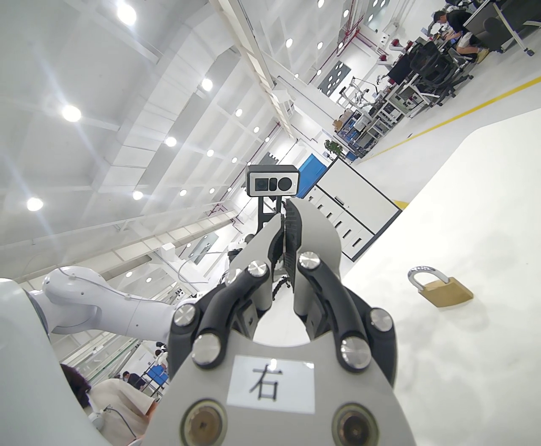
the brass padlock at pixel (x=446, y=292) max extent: 64 mm
